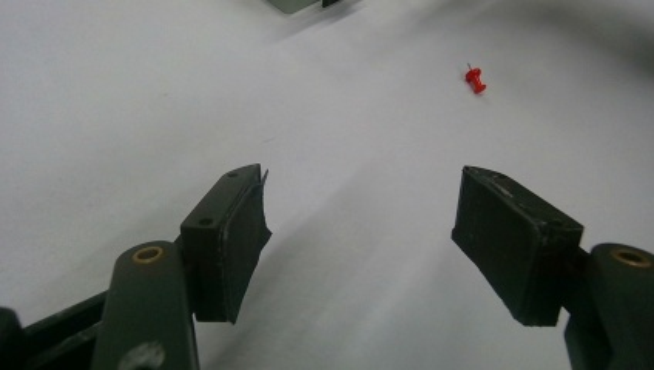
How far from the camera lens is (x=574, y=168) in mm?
187

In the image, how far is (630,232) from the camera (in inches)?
6.76

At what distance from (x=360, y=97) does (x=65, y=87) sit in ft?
0.448

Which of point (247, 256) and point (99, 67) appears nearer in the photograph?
point (247, 256)

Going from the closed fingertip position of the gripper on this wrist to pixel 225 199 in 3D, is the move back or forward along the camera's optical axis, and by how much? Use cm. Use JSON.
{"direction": "back", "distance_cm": 3.3}

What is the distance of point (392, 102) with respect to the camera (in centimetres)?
18.3

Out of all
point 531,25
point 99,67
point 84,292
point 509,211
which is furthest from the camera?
point 531,25

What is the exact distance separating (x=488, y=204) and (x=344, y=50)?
143mm

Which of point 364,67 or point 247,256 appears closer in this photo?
point 247,256

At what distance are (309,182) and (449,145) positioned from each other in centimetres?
8.0

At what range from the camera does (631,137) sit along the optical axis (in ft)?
0.701

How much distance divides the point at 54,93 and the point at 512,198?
17.8 cm

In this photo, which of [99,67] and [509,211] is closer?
[509,211]

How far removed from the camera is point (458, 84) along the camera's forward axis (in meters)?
0.204

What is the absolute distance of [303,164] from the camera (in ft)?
0.495

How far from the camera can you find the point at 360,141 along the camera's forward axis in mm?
164

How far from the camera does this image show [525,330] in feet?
0.434

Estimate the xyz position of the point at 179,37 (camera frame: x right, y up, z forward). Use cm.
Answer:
(-7.7, 7.7, 17.5)

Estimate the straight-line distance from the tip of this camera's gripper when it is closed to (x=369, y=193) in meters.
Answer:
0.040

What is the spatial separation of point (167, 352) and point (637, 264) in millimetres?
83

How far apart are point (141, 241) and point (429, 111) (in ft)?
0.501

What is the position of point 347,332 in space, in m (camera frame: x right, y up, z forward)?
(0.007, -0.052, 0.118)

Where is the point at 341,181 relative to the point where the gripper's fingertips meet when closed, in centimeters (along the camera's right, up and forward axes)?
(-0.3, 0.4, 3.9)

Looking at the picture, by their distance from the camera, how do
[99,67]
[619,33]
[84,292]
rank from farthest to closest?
[619,33] → [99,67] → [84,292]

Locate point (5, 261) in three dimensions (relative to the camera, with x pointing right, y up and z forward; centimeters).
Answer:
(-10.4, -2.5, 10.8)

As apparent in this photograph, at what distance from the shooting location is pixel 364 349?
11.6 centimetres

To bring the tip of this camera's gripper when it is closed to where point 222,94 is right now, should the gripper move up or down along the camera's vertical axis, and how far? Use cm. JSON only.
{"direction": "up", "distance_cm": 4.6}
